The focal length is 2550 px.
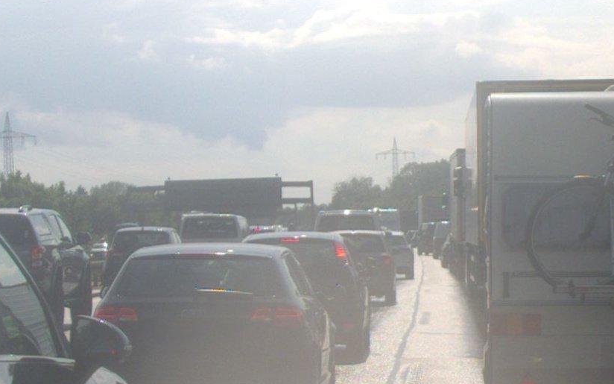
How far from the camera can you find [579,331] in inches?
622

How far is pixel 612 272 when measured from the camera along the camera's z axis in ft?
52.0

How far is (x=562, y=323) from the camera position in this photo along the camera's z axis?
1570 cm

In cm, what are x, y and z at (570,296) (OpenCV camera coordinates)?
(163, 64, 1579)

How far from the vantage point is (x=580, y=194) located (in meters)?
15.6

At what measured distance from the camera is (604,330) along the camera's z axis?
15.8 meters

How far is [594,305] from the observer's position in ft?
51.8

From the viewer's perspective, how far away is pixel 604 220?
1603cm

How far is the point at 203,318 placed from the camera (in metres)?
18.3

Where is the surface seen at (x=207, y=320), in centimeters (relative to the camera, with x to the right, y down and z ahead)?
(-71, 91, 1820)

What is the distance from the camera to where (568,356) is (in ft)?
51.9
